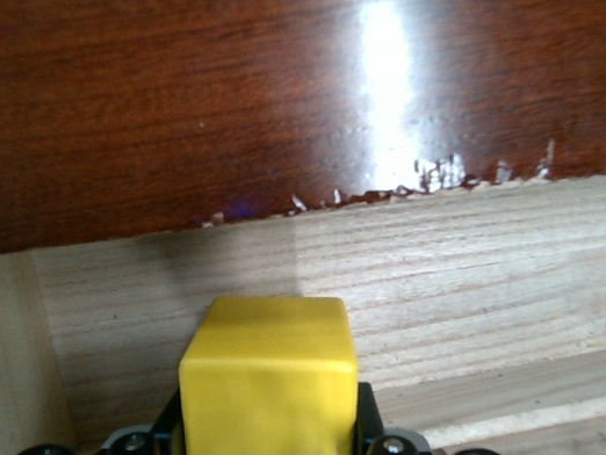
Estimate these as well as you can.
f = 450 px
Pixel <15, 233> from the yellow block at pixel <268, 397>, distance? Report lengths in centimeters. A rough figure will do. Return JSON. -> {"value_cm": 8}
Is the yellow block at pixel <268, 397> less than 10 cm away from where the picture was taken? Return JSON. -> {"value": false}
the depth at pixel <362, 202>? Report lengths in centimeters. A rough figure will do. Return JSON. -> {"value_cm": 12}
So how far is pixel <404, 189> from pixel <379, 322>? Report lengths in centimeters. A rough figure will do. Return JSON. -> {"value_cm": 11}
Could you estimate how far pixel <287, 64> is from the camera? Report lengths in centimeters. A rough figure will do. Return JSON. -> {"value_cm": 12}
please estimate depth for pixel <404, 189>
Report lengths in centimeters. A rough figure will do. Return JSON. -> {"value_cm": 12}
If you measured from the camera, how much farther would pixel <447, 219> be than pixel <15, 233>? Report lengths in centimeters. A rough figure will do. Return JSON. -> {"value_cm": 10}
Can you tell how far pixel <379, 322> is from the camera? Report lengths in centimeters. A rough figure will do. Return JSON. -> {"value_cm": 22}
